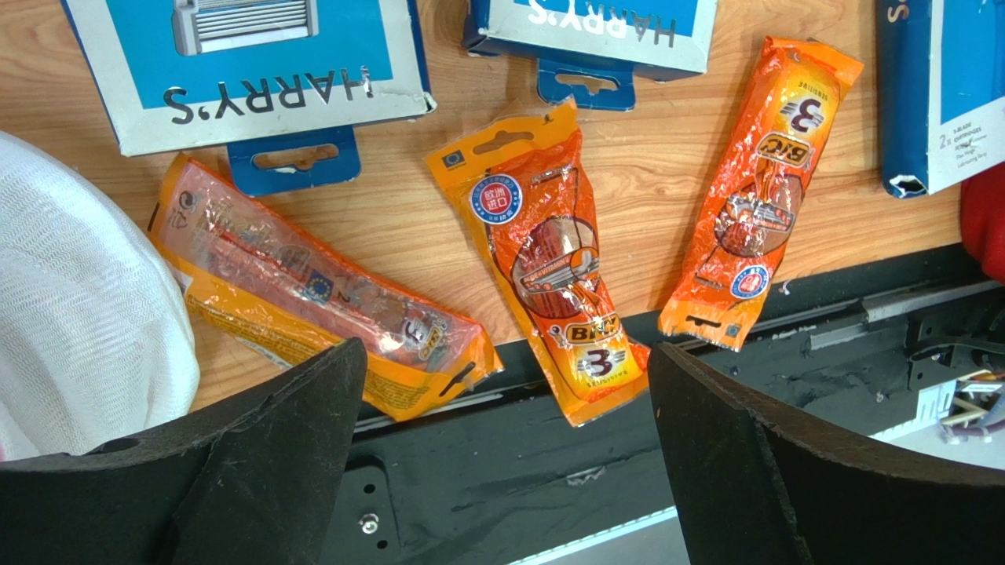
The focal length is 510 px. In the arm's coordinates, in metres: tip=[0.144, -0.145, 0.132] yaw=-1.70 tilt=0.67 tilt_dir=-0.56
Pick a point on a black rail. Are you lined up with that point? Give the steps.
Black rail: at (566, 482)
Spot straight below the gripper: (430, 260)
Gap right in the picture ≈ 0.082 m
Gap up in the picture ≈ -0.154 m
Picture right, in the arm's axes = (cos(yaw), sin(yaw)) = (cos(-1.70), sin(-1.70)) = (-0.129, -0.992)
Picture up, in the arm's axes = (-sin(yaw), cos(yaw)) = (0.992, -0.129)
Move = gap right * picture right + gap up * picture up = 0.082 * (-0.129, -0.992) + (-0.154) * (0.992, -0.129) = (-0.163, -0.061) m
Target = tip + move = (0.144, -0.145) + (-0.163, -0.061) = (-0.019, -0.206) m
Length of the move = sqrt((-0.163)^2 + (-0.061)^2) = 0.174 m
Lined up (within 0.02 m)? 0.174 >= 0.02, so no
